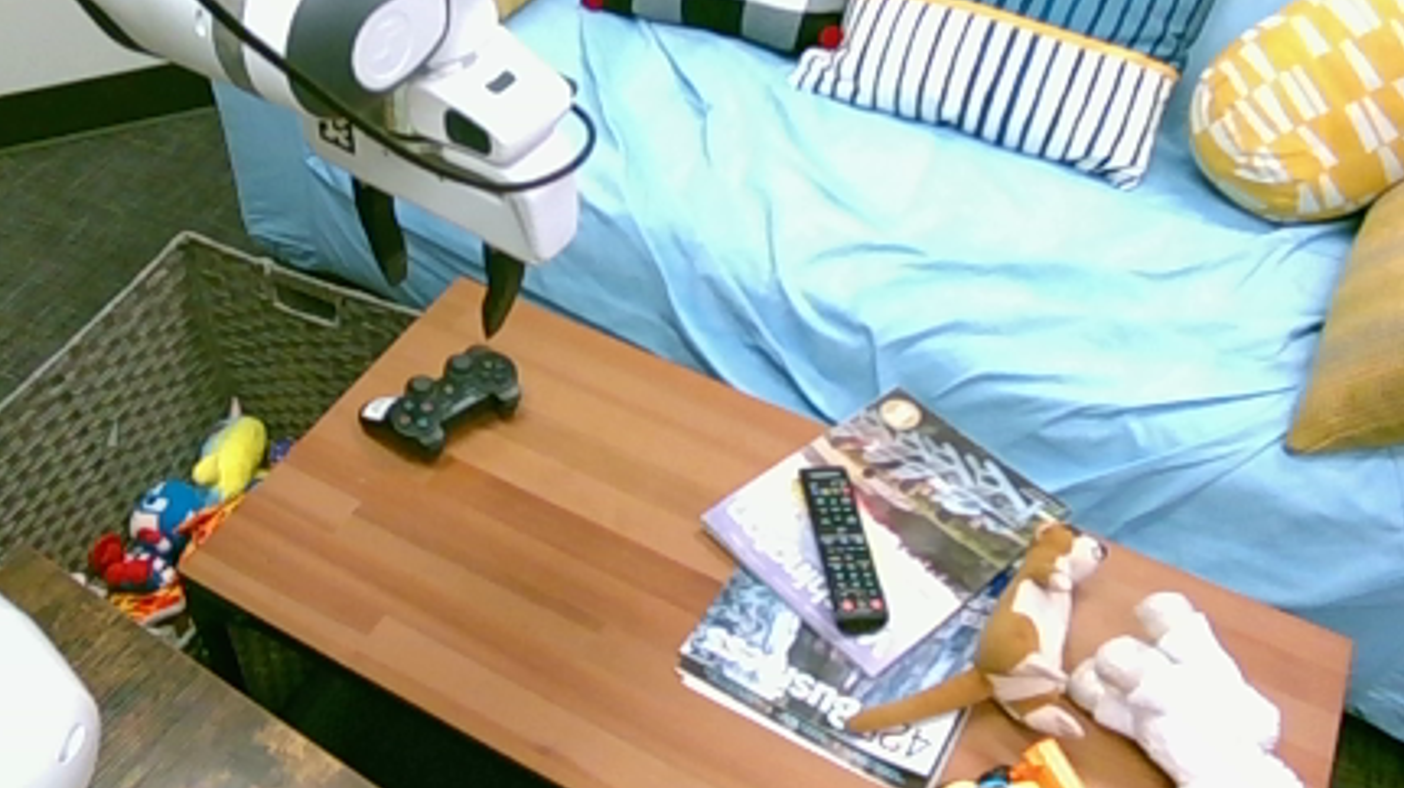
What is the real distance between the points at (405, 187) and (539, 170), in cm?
11.5
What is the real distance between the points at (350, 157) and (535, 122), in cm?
16.4
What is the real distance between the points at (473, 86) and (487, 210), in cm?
8.4
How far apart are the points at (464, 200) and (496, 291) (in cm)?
7.5
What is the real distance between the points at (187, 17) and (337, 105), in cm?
8.9
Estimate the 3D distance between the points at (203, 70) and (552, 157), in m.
0.204
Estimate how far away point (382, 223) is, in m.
0.904
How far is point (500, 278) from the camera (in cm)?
86.2
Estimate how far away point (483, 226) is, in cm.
82.6
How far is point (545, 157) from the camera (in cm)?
77.6
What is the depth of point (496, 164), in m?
0.769
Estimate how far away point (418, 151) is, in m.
0.825
